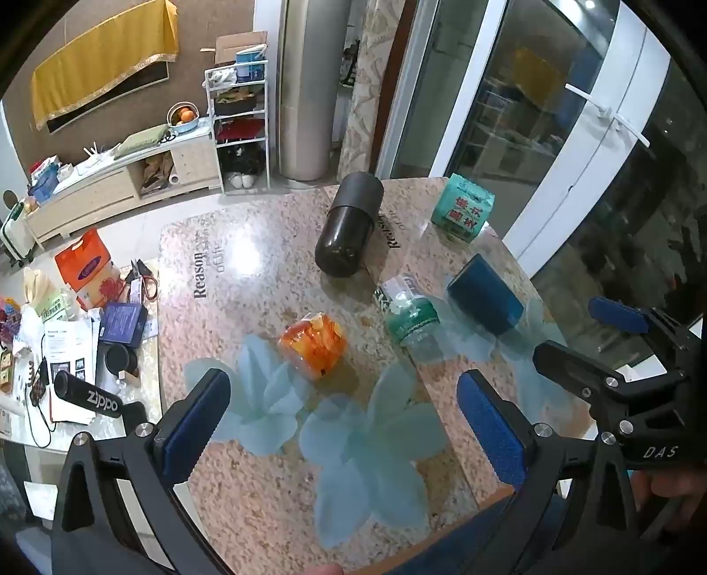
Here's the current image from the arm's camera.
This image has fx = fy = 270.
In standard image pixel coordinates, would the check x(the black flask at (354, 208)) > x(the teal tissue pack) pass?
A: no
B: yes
A
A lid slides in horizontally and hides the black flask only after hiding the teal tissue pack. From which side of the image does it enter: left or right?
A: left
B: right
B
